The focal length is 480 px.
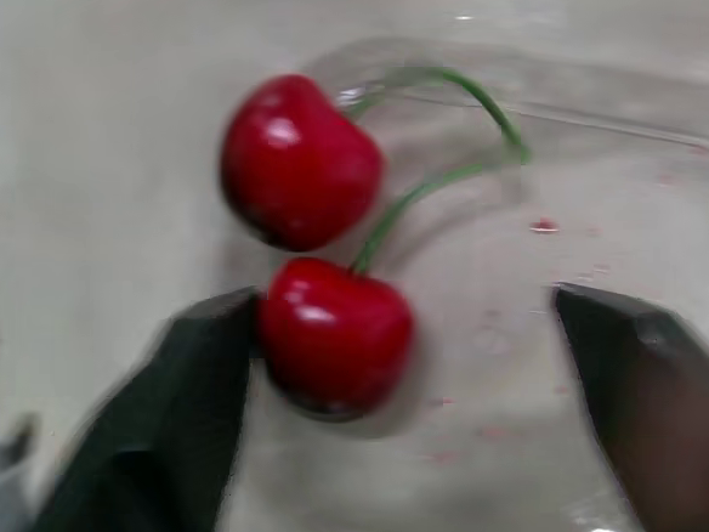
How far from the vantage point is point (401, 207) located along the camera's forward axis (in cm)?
10.5

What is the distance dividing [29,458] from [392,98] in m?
0.128

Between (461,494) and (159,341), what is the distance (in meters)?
0.073

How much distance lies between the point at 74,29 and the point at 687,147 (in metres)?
0.143

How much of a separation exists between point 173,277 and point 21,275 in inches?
1.68

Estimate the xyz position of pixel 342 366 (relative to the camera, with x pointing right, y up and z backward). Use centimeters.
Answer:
(-0.2, -1.8, -8.8)

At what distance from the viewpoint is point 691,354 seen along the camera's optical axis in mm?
66

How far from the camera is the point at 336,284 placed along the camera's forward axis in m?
0.091

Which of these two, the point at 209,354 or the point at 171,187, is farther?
the point at 171,187

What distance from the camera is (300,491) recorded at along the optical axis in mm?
108

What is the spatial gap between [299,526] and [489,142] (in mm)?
95

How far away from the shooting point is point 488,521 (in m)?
0.104

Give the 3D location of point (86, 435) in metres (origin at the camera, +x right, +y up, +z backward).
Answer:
(-0.036, -0.023, -0.064)

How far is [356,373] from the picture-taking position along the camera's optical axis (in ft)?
0.294

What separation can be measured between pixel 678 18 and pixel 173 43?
11.0 cm

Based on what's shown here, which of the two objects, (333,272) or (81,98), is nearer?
(333,272)

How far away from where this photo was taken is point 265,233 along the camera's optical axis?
0.093 metres

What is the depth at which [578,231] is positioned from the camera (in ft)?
0.332

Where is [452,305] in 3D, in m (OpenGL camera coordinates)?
(0.022, -0.009, -0.105)

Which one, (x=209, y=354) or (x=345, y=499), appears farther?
(x=345, y=499)

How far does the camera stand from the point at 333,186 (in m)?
0.087
